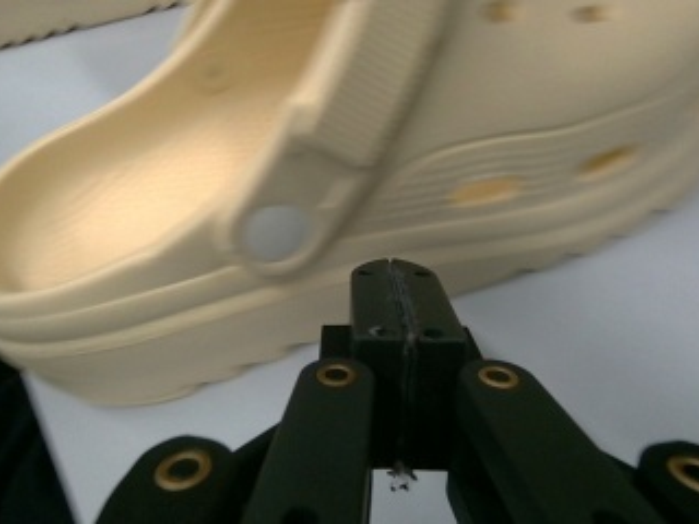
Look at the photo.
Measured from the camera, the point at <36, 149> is 149 mm away.
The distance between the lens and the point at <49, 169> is 153 mm.
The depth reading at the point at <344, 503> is 48 mm.
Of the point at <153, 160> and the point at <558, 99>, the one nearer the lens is the point at <558, 99>.
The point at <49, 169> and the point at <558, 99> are 153 mm apart.
